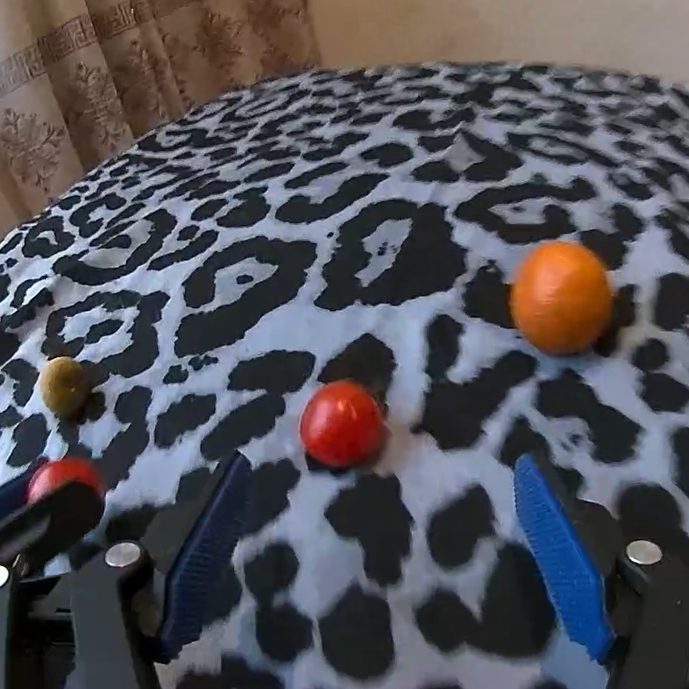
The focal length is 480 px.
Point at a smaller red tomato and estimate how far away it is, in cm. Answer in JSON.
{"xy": [344, 422], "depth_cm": 14.9}
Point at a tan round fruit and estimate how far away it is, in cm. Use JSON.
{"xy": [64, 384], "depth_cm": 18.7}
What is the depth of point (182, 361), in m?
0.205
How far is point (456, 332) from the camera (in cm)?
18.9
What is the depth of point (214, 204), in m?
0.288
